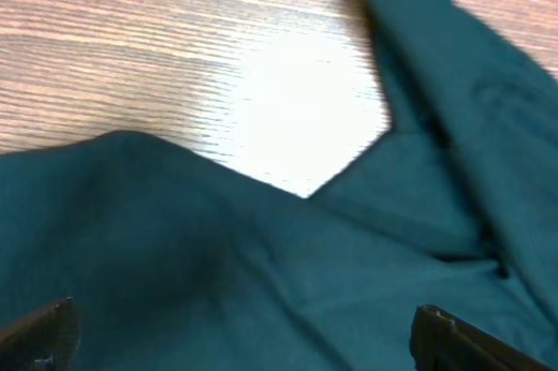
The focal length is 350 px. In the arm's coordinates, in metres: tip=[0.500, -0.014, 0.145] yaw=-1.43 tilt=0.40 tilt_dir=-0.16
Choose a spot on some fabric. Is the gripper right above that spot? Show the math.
Fabric: at (243, 284)
Spot straight below the gripper: (219, 225)
Offset right in the image ≈ 0.017 m
Offset up in the image ≈ -0.044 m
Image right, in the arm's axes = (cos(yaw), sin(yaw)) = (cos(-1.43), sin(-1.43)) = (0.140, -0.990)
Image up, in the arm's axes = (-sin(yaw), cos(yaw)) = (0.990, 0.140)
Move = offset right × image right + offset up × image up = 0.017 × (0.140, -0.990) + (-0.044) × (0.990, 0.140) = (-0.041, -0.023) m
Target = tip + move = (0.500, -0.014) + (-0.041, -0.023) = (0.459, -0.037) m
Length of the move = √((-0.041)² + (-0.023)²) = 0.047 m
Lined up (within 0.02 m)? 0.047 ≥ 0.02, so no
